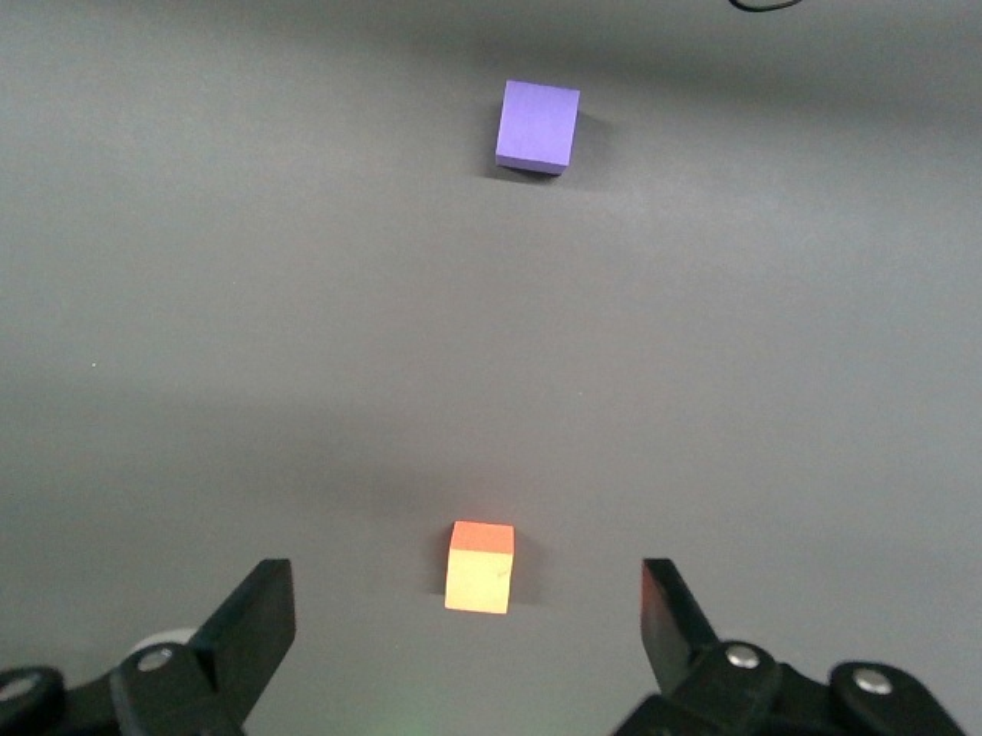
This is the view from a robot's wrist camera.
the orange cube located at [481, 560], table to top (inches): 2.4
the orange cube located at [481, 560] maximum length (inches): 3.2
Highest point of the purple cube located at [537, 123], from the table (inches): 2.4
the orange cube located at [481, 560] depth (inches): 21.8
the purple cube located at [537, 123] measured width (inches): 2.3
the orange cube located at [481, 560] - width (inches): 2.3
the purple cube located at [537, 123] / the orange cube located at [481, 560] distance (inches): 15.3
